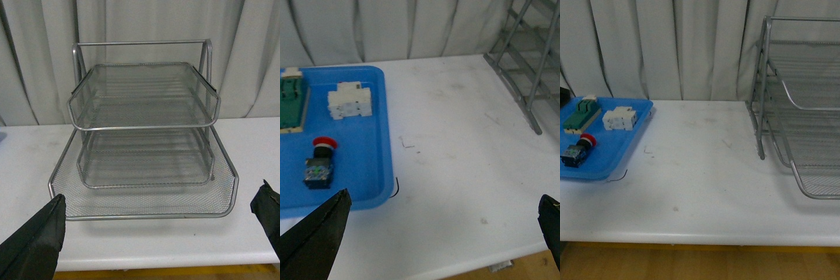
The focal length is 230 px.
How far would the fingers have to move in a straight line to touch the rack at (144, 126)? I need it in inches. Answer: 10.5 inches.
